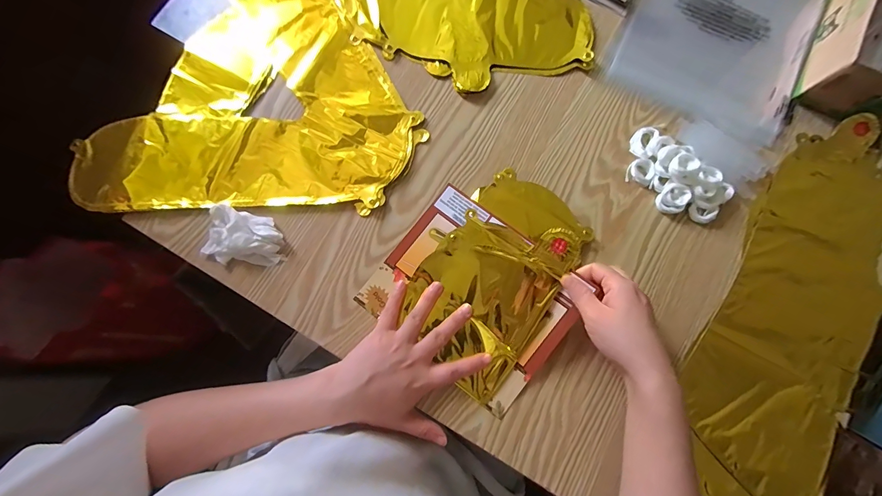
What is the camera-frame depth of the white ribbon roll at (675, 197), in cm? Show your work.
Edges: (655, 197), (691, 197)
Actual size parallel to the image plane ≈ 3.9 cm
Size in the image = 691 − 655 = 36 px
Focal length ≈ 390 px
Distance = focal length × actual size / size in the image = 390 × 3.9 / 36 = 42.2 cm
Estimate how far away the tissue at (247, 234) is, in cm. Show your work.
Edges: (204, 244), (285, 243)
Actual size parallel to the image plane ≈ 8.4 cm
Size in the image = √((285 − 204)² + (244 − 243)²) = 81 px
Distance = focal length × actual size / size in the image = 390 × 8.4 / 81 = 40.4 cm
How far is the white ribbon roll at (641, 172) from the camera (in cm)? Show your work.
Edges: (625, 173), (654, 173)
Actual size parallel to the image plane ≈ 3.2 cm
Size in the image = 654 − 625 = 29 px
Distance = focal length × actual size / size in the image = 390 × 3.2 / 29 = 43.0 cm
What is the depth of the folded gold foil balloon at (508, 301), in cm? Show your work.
Edges: (553, 193), (436, 360)
Actual size parallel to the image plane ≈ 21.1 cm
Size in the image = √((553 − 436)² + (360 − 193)²) = 204 px
Distance = focal length × actual size / size in the image = 390 × 21.1 / 204 = 40.3 cm
